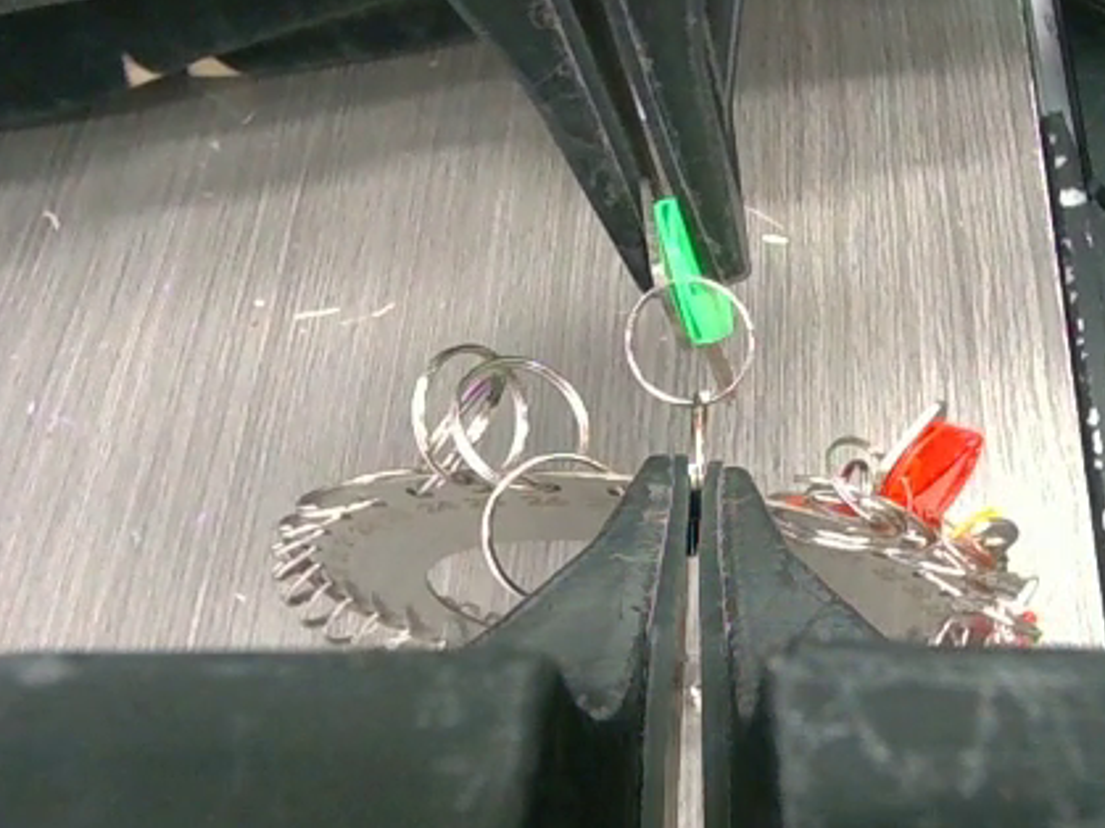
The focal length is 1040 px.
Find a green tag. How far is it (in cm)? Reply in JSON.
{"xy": [705, 312], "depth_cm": 15.0}
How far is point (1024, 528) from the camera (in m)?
0.309
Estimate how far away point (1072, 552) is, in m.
0.304
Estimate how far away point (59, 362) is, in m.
0.388
